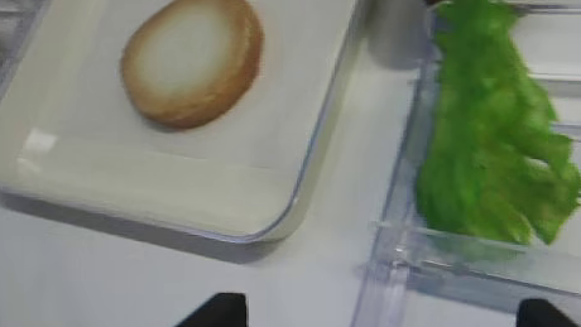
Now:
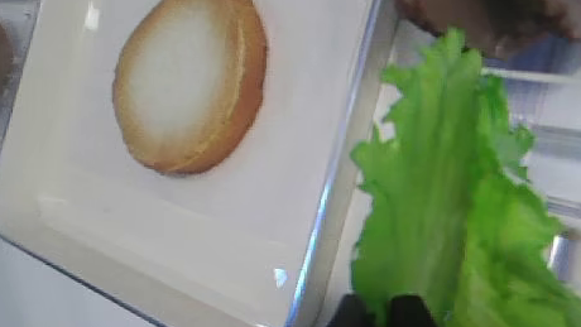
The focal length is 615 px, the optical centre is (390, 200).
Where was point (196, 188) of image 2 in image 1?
[191, 139]
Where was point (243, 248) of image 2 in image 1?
[234, 177]
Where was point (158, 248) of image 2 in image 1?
[149, 188]
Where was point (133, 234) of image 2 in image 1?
[122, 181]
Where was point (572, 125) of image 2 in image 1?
hidden
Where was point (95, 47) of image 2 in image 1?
[93, 44]
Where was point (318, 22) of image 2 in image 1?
[307, 19]
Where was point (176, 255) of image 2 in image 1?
[167, 191]
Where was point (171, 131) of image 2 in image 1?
[178, 89]
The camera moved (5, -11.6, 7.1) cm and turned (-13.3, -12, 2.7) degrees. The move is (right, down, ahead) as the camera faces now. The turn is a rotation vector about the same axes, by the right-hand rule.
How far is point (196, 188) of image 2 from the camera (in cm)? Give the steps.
Same point in image 1: (191, 139)
Lens distortion: small
Without the rotation = (191, 139) rotated by (13.3, 12, -2.7) degrees = (314, 1)
Parallax in y = 1 - 188 = -187 px
Pixels from centre = 1 - 200 = -199 px
Depth = (focal length * move down - pixels from centre * move ahead) / parallax = (615 * (-11.6) - (-199) * 7.1) / (-187) = (-7134 - (-1412.9)) / (-187) = -5721.1 / (-187) = 30.6 cm
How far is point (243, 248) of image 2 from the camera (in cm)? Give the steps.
Same point in image 1: (234, 177)
Lens distortion: small
Without the rotation = (234, 177) rotated by (13.3, 12, -2.7) degrees = (359, 37)
Parallax in y = 37 - 248 = -211 px
Pixels from centre = 37 - 200 = -163 px
Depth = (focal length * move down - pixels from centre * move ahead) / parallax = (615 * (-11.6) - (-163) * 7.1) / (-211) = (-7134 - (-1157.3)) / (-211) = -5976.7 / (-211) = 28.3 cm
